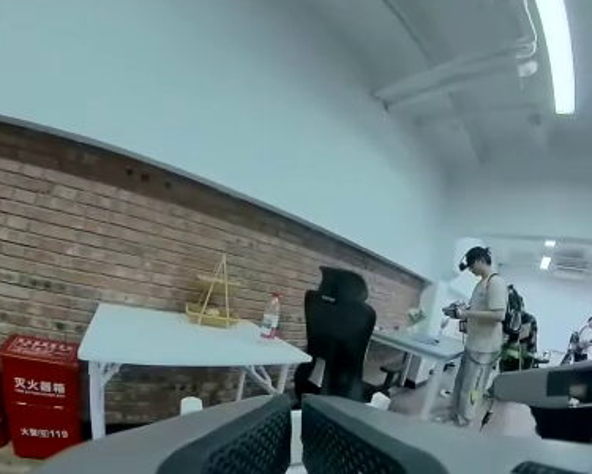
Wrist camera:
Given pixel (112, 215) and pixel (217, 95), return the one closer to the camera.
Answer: Pixel (112, 215)
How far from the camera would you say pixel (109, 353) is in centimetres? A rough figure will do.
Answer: Roughly 48cm
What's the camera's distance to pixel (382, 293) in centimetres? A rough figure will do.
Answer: Roughly 226cm
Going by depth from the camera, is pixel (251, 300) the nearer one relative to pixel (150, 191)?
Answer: No
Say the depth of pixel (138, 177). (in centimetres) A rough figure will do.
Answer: Roughly 103cm
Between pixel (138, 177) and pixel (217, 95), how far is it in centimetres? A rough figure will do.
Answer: Roughly 57cm
